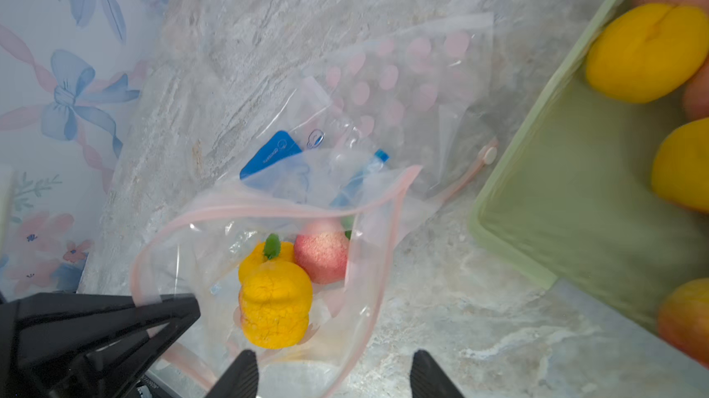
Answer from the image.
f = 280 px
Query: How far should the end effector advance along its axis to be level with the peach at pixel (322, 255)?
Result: That'd be 15 cm.
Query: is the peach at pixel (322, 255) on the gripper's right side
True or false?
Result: False.
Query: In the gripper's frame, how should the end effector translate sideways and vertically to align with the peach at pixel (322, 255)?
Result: You'd move 1 cm left and 6 cm down.
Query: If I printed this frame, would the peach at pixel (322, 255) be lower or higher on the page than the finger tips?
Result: In the frame, the peach at pixel (322, 255) appears higher than the finger tips.
